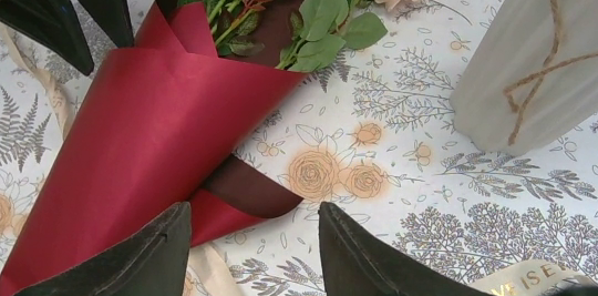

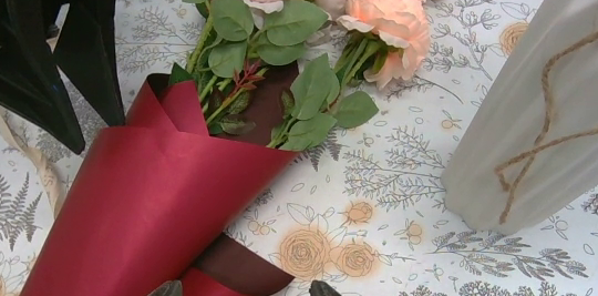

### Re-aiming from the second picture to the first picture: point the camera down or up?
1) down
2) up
1)

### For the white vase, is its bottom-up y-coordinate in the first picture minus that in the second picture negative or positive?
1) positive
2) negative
1)

